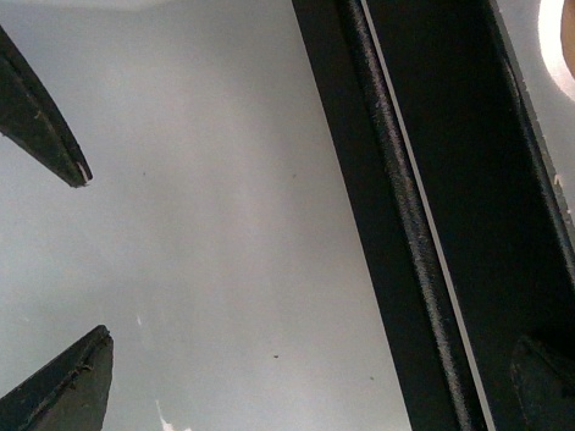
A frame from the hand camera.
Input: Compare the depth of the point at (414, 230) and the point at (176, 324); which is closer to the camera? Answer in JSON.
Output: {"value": "point at (414, 230)"}
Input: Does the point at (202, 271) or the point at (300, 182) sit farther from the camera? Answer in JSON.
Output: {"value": "point at (300, 182)"}
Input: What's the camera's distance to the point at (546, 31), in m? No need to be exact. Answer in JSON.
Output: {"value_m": 0.10}
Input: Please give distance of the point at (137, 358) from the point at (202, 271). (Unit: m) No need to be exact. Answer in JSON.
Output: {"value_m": 0.05}
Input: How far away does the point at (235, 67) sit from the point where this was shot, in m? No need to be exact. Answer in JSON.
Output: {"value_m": 0.29}
